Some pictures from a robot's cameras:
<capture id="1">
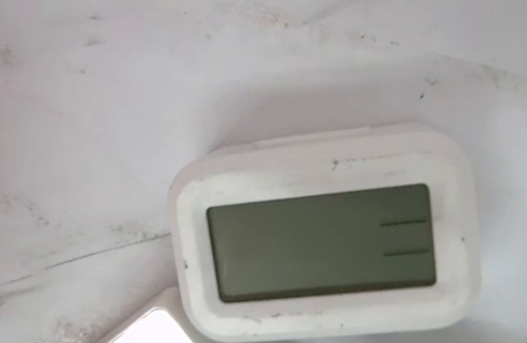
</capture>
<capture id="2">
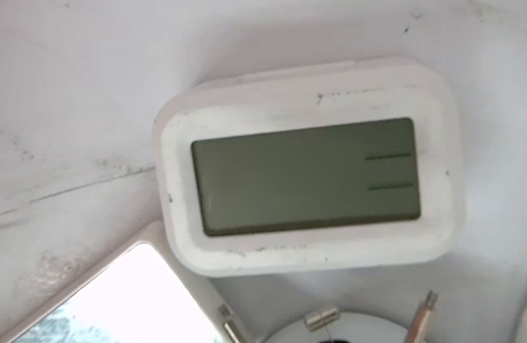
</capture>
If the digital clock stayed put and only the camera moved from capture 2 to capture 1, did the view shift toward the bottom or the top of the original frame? the top
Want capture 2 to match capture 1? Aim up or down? up
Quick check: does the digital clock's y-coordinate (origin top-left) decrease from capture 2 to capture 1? no
